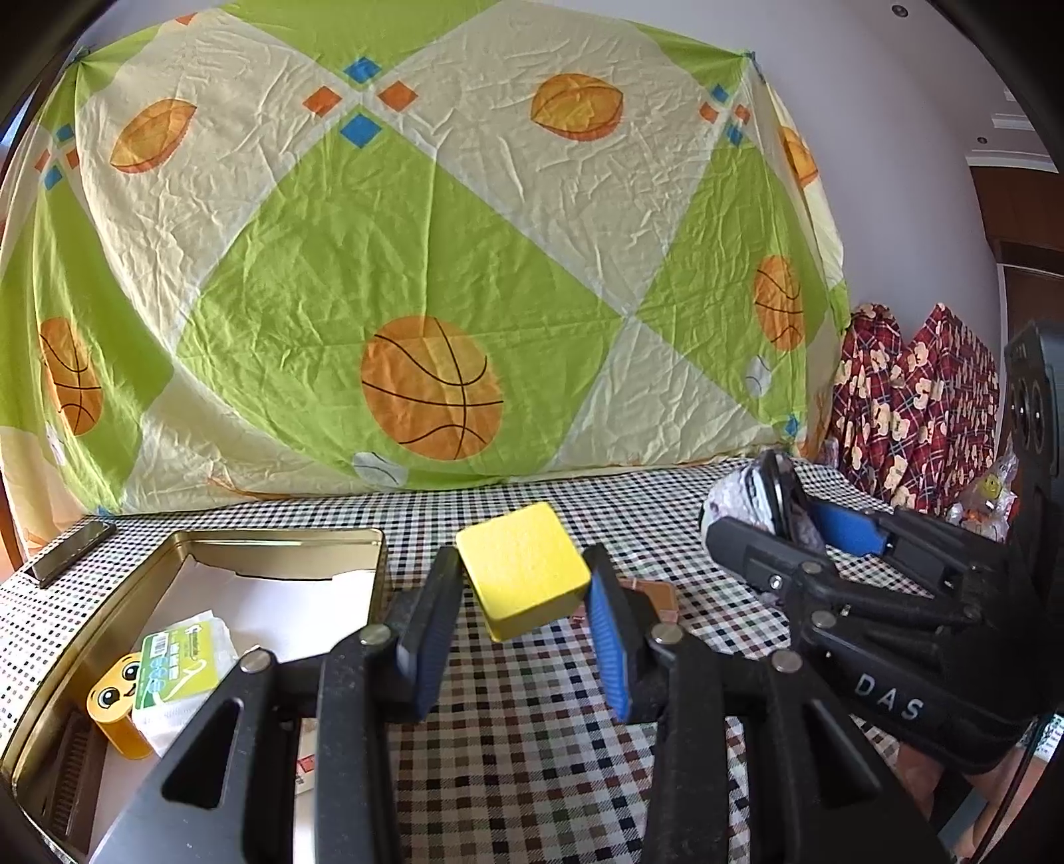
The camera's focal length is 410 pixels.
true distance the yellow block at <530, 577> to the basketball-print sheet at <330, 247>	0.397 m
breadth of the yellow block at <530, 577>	0.029 m
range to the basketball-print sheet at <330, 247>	0.346 m
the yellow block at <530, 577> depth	0.102 m
